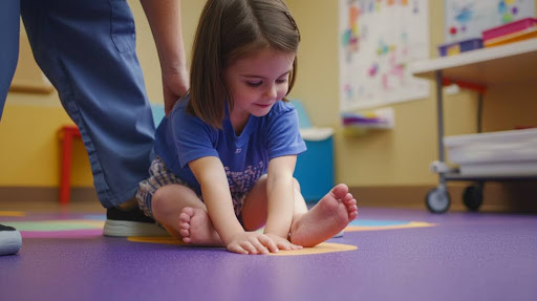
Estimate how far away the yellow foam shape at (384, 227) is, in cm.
127.0
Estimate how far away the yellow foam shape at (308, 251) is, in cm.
78.9
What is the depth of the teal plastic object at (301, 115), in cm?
329.1
